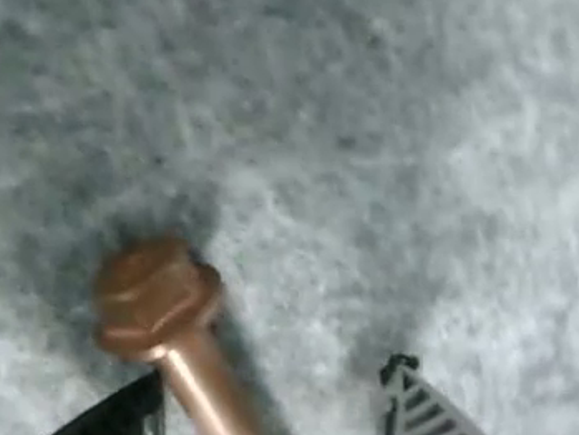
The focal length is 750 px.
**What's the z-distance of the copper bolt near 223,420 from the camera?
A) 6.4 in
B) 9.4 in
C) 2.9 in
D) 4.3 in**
D

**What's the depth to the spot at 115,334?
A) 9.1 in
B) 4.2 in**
B

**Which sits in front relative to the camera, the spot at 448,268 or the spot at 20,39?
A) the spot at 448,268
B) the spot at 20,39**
B

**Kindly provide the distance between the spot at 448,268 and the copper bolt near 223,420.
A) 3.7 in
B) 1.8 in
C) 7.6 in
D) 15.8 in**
B

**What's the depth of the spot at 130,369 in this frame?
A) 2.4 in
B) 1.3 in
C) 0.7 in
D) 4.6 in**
D

